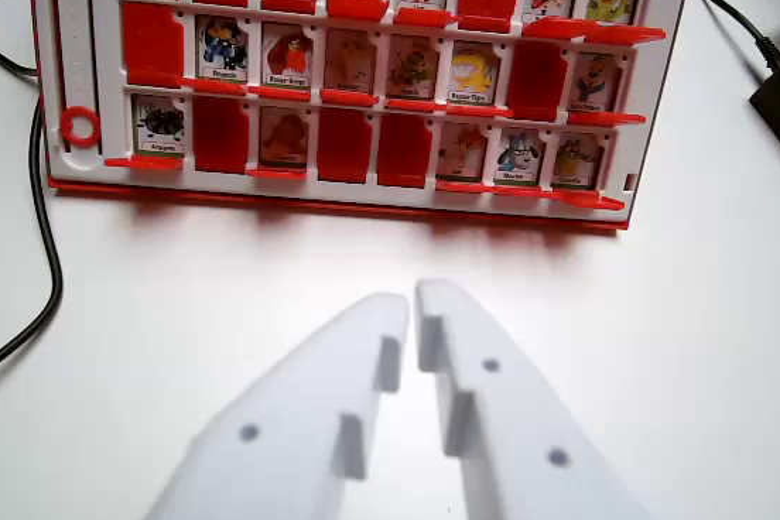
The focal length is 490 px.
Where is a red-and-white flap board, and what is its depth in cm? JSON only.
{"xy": [353, 67], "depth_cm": 24.7}
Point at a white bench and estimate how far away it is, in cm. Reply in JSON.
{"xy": [695, 335], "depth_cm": 25.0}
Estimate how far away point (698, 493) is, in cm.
21.1
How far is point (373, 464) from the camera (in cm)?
20.7
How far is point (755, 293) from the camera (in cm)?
26.6
